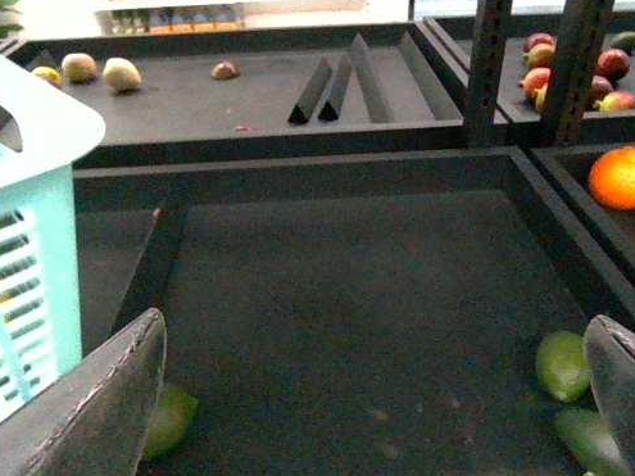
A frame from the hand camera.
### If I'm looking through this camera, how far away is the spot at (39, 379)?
~31.2 centimeters

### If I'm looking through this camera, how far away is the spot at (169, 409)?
~50.0 centimeters

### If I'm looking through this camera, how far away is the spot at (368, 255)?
~75.2 centimeters

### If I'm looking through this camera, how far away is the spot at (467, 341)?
~61.1 centimeters

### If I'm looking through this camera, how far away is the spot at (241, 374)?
~58.9 centimeters

